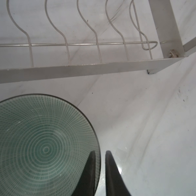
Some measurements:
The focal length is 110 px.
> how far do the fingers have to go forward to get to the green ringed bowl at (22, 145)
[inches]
0.9in
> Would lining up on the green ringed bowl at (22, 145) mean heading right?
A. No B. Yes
A
